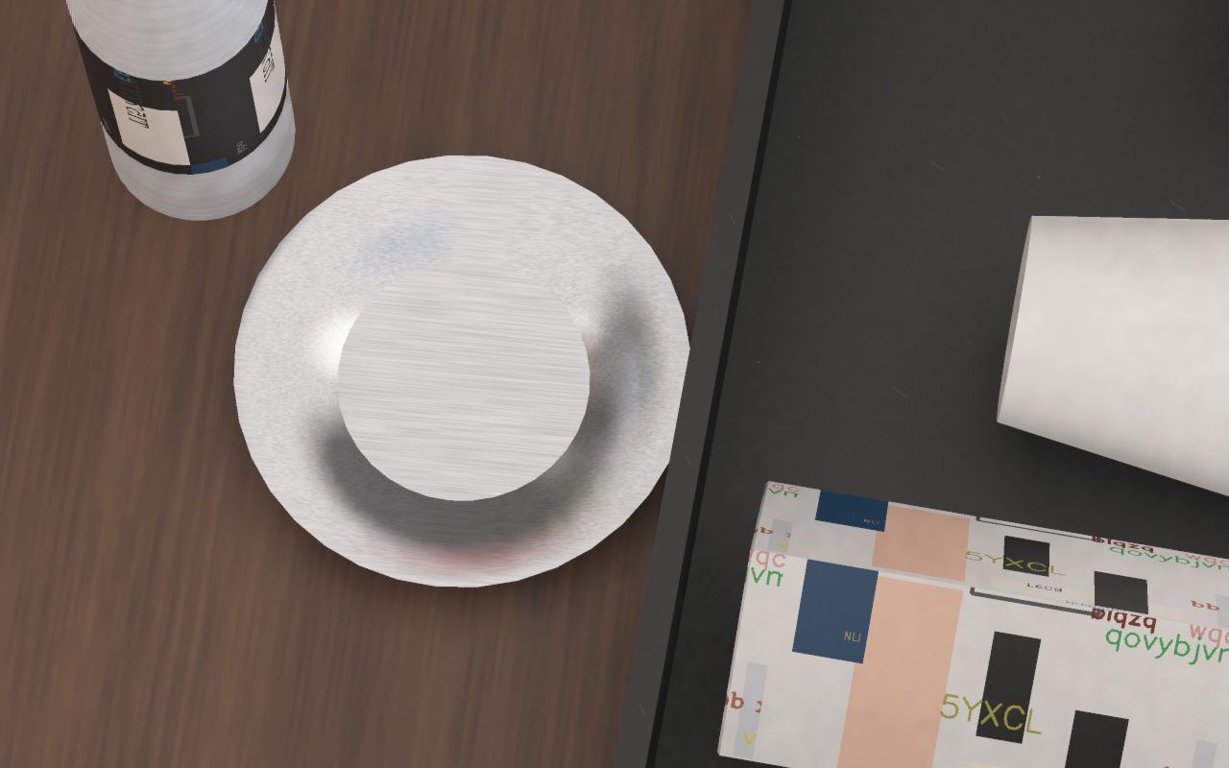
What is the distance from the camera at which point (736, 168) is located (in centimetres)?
134.9

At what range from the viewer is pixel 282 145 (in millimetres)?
1412

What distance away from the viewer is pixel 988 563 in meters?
1.309

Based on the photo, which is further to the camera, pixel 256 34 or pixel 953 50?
pixel 953 50

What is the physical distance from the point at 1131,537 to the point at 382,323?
24.3 centimetres

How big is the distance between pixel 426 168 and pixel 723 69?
0.340 feet

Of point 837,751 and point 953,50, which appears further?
point 953,50

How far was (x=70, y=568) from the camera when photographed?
138.6 cm

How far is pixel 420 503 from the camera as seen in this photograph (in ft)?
4.551

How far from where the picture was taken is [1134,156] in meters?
1.428

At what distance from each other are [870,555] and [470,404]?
6.35 inches

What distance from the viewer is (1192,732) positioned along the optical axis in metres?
1.291

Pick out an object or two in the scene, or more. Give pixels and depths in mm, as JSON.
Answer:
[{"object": "plate", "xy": [461, 371], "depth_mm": 1403}]

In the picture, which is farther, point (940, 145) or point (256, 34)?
point (940, 145)

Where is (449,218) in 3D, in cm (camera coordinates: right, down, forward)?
(-5.2, -5.2, 141.3)

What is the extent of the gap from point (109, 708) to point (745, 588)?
21.2 cm

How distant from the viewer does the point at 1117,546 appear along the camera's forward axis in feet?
4.403

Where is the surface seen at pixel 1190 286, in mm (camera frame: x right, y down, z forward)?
(170, -29, 1324)
